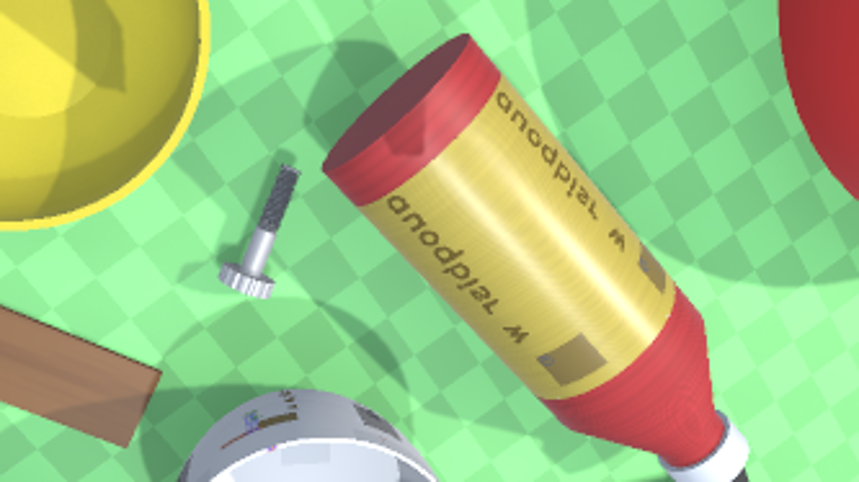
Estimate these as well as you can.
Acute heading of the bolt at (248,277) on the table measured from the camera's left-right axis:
66 deg
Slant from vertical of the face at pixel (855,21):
2 deg
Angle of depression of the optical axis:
73 deg
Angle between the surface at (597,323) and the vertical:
86 deg
